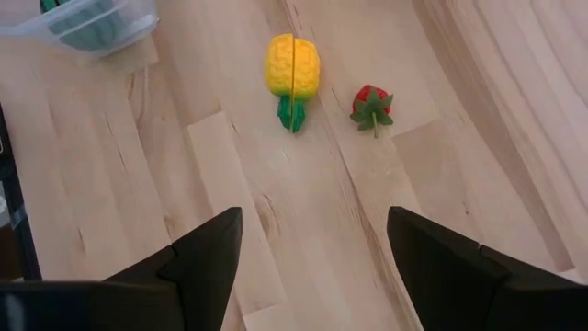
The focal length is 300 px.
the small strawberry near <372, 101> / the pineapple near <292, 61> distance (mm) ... 73
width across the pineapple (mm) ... 44
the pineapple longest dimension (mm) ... 80
